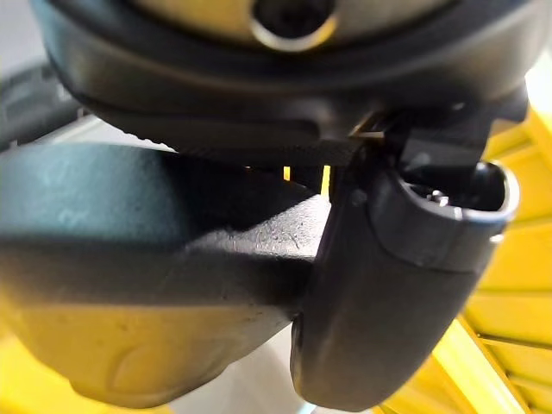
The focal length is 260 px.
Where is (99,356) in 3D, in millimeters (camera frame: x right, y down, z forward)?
(-70, 52, 98)

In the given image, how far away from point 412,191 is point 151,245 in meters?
0.068

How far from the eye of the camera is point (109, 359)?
3.93 inches

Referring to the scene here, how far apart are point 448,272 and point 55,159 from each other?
0.112 meters

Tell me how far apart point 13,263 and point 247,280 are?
0.204 ft

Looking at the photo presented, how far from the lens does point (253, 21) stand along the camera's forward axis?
4.4 centimetres

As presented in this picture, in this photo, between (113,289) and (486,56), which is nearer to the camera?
(486,56)

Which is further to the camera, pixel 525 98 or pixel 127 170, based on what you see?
pixel 127 170

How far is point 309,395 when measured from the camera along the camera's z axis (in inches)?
4.06

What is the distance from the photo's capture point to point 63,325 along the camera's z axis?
0.270 feet

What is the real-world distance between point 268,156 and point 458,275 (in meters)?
0.057

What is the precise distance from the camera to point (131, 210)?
0.075 m

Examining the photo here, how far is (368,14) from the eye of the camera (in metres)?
0.045

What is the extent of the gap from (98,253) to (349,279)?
0.219ft

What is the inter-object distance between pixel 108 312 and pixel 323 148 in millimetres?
79

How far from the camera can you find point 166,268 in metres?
0.074

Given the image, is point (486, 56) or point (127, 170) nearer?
point (486, 56)

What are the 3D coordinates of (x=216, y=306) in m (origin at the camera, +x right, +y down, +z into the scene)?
(-0.022, 0.027, 0.080)

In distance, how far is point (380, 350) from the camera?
3.15 inches

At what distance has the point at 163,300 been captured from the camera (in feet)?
0.253

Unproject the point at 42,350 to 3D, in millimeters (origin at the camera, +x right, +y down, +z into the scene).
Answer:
(-88, 48, 93)
